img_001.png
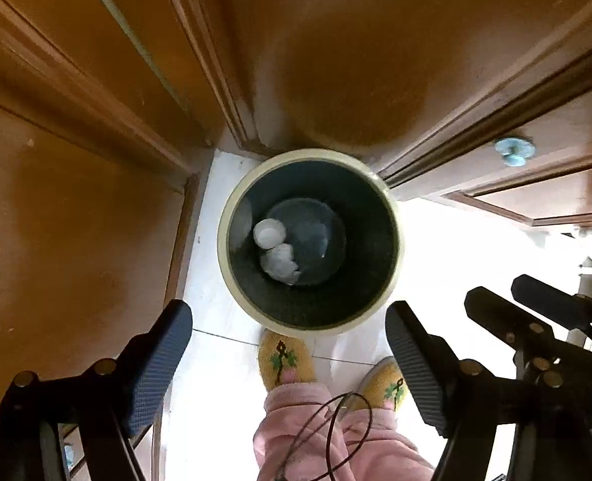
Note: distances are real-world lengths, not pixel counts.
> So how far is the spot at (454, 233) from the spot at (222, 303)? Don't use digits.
Forty-seven centimetres
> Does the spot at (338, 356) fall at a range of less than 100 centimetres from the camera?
Yes
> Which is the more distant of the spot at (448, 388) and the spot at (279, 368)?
The spot at (279, 368)
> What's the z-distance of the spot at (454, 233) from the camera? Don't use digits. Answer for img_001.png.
Fifty-eight centimetres
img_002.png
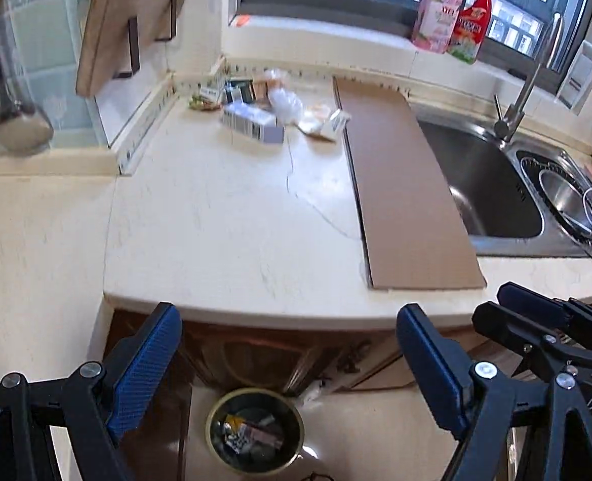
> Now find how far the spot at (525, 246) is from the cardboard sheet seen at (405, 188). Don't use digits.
Twenty-four centimetres
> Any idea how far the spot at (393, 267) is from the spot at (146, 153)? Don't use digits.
Forty centimetres
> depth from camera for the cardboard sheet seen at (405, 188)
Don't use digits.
Forty-six centimetres
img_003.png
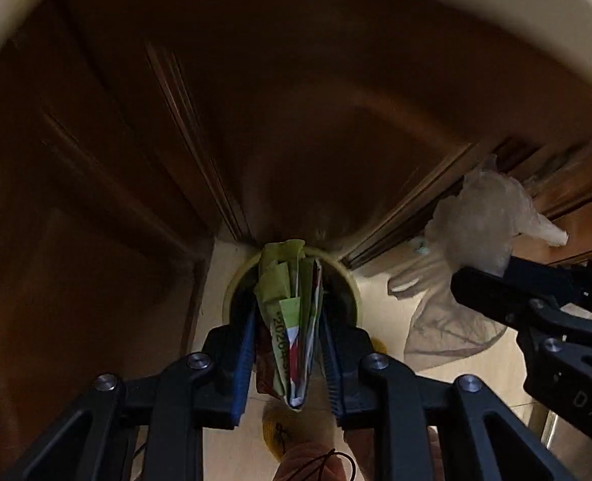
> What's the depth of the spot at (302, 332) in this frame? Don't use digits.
Nine centimetres
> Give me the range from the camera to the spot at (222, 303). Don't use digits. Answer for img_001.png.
Fifty-four centimetres
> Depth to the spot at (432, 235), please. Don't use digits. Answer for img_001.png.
Fifty-seven centimetres
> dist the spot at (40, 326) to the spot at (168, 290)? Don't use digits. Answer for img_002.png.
Seventeen centimetres
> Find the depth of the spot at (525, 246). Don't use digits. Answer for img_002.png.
Forty-three centimetres
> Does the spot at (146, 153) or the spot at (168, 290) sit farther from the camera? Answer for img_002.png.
The spot at (146, 153)
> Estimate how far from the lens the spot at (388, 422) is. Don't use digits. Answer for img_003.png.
Five centimetres
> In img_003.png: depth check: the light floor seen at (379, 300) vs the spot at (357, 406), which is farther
The light floor seen at (379, 300)
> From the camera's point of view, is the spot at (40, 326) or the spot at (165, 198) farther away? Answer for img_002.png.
The spot at (165, 198)
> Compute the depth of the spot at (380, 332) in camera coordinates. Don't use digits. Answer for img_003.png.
Seventy centimetres
